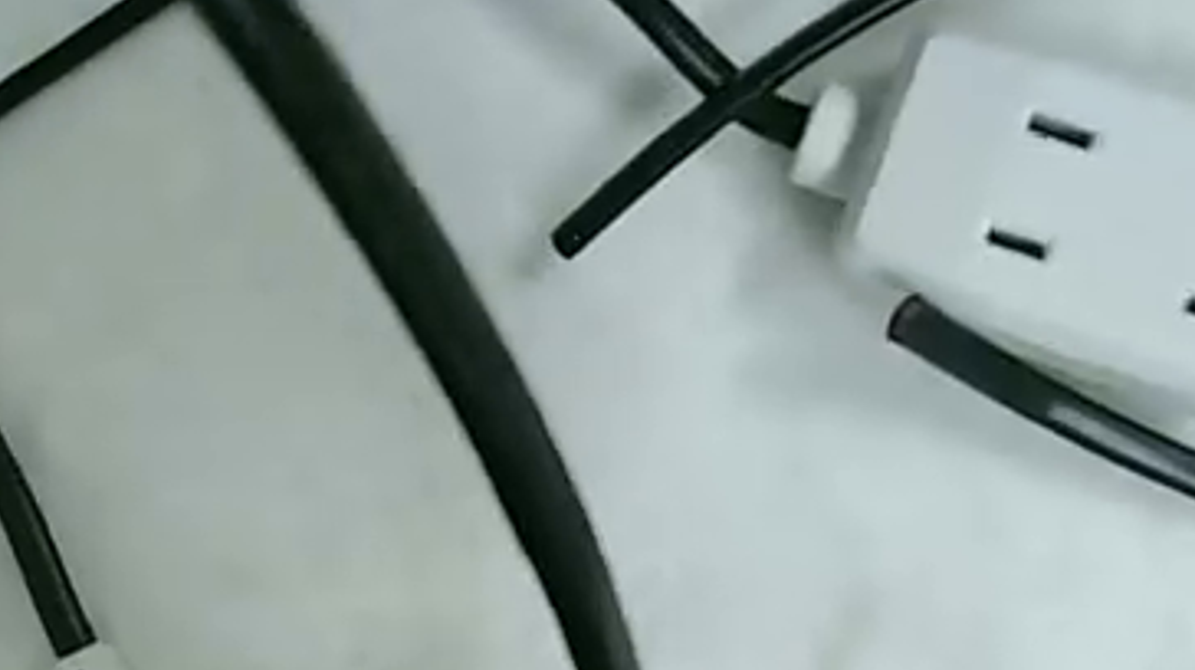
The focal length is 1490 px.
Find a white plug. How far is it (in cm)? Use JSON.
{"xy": [1114, 224], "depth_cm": 15.8}
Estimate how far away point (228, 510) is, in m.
0.194
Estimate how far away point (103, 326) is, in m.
0.193
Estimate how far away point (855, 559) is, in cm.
18.6
